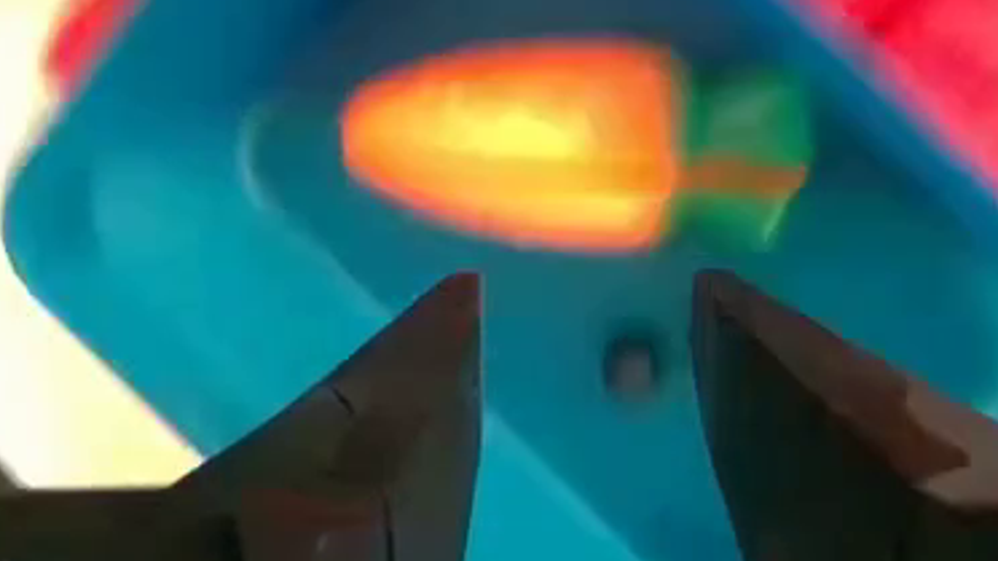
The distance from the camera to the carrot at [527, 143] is 162 millimeters.
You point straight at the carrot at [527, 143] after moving 8 millimeters to the left and 1 millimeter up.
